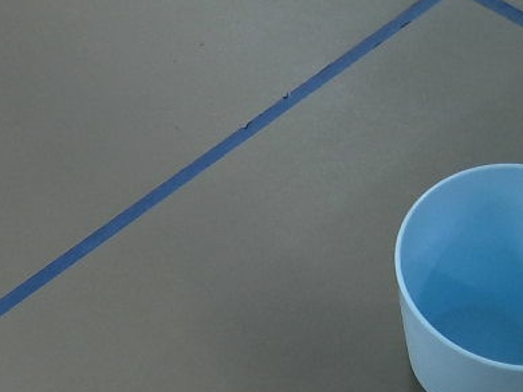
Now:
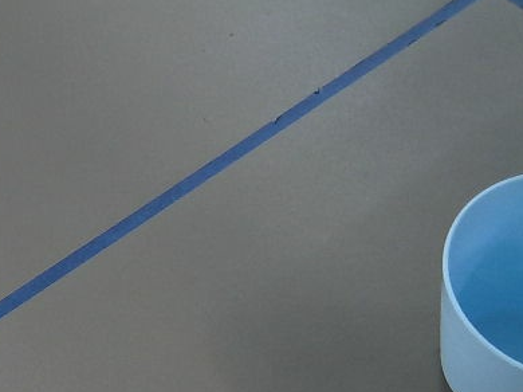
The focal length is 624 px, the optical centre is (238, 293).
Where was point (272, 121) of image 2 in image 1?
[242, 127]
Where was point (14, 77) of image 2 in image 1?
out of view
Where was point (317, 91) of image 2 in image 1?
[285, 96]
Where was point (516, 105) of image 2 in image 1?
[480, 101]
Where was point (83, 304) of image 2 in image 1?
[60, 313]
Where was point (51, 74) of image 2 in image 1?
[26, 90]
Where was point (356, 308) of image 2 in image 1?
[326, 306]
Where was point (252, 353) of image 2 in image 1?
[226, 355]
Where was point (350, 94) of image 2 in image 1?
[318, 98]
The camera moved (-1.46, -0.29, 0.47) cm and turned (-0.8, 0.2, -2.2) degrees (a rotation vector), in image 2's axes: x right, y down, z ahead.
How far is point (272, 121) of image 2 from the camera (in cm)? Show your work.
Same point in image 1: (242, 127)
Lens distortion: small
With the camera's turn undone = (242, 127) rotated by (0.8, -0.2, 2.2) degrees = (246, 118)
Disparity in x = 246 - 272 = -26 px
Pixels from centre = 246 - 238 = 8 px
Depth = (focal length * move right - pixels from centre * move ahead) / disparity = (624 * (-1.46) - 8 * 0.47) / (-26) = (-911.04 - 3.76) / (-26) = -914.8 / (-26) = 35.2 cm
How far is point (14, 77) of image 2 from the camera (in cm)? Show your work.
Same point in image 1: out of view, so can't triangulate
Depth ~ 41.2 cm
